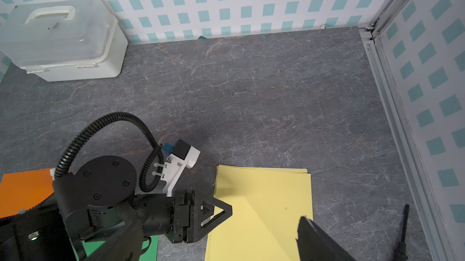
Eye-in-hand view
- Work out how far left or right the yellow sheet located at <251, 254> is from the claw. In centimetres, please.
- Best guess: 6.5 centimetres to the right.
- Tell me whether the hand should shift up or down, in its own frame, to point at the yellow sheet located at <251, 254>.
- It's down.
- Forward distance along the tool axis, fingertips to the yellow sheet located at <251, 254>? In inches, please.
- Around 5.4 inches forward.
